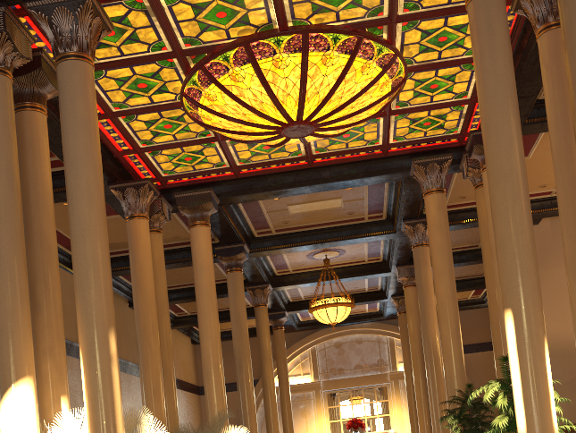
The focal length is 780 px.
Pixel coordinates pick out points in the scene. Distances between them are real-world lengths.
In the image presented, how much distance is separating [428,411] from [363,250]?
175 inches

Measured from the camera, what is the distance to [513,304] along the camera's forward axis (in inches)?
272

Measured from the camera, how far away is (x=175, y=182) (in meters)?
13.8

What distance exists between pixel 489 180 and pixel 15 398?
479cm

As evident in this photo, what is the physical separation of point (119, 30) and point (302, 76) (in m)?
2.13

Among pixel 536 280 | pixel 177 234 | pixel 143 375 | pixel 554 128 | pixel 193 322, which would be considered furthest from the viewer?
pixel 193 322

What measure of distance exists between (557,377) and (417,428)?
7.05 metres

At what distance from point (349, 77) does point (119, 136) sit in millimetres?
3638

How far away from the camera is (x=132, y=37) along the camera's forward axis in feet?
30.9

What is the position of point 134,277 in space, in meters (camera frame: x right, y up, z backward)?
(-2.40, -0.95, -12.35)

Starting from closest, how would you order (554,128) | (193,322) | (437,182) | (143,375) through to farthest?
(554,128)
(143,375)
(437,182)
(193,322)

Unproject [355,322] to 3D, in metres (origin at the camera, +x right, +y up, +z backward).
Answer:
(2.50, -3.78, -28.22)

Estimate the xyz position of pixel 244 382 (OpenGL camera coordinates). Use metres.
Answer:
(-0.89, -3.38, -15.89)

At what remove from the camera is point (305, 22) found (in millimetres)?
9525

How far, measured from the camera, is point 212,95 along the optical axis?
33.7 feet

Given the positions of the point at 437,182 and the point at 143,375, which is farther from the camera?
the point at 437,182

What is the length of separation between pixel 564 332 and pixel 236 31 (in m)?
11.2

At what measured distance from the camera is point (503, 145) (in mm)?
7295

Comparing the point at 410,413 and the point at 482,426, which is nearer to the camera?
the point at 482,426

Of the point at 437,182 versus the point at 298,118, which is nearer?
the point at 298,118

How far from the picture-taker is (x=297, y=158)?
1329 centimetres

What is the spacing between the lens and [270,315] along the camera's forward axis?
24383mm

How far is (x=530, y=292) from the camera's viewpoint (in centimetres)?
688
